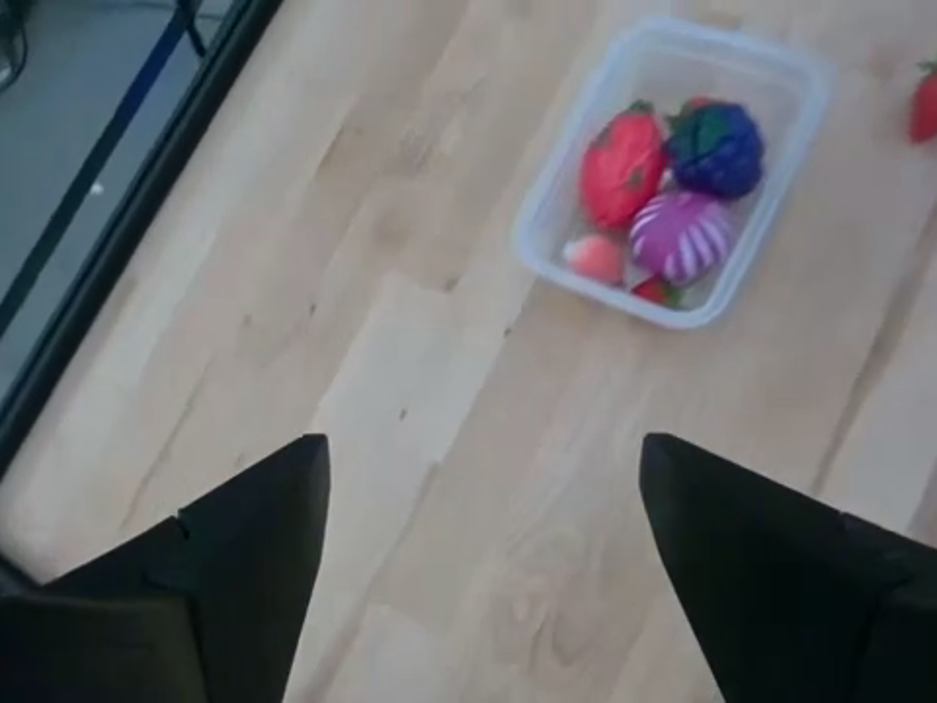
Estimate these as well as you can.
Operator: The red fruit at pixel <625, 159>: how wide in cm?
Robot: 6.1 cm
Operator: how far away is the red fruit at pixel <625, 159> from the red strawberry at pixel <651, 289>
Give it in cm.
Robot: 7.5 cm
Operator: how far away is the red strawberry at pixel <651, 289> from the camera in this shot
Give it in cm.
Robot: 36.1 cm
